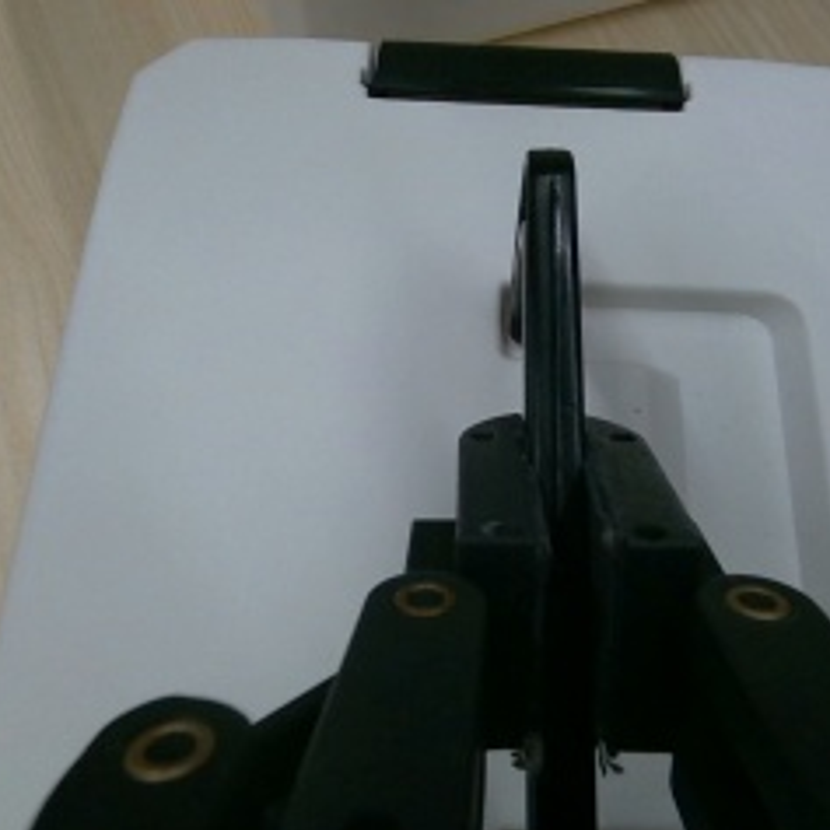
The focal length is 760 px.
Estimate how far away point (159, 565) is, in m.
0.104
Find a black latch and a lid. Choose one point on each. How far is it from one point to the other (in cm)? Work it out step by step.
Black latch: at (527, 75), depth ~ 14.9 cm
Lid: at (250, 404), depth ~ 11.8 cm
Offset across the image ~ 7.9 cm
Depth offset = 14.9 - 11.8 = 3.1 cm
Distance = sqrt(offset across the image**2 + depth offset**2) = sqrt(7.9**2 + 3.1**2) = 8.5 cm
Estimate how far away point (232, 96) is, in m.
0.149
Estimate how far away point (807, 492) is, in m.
0.124
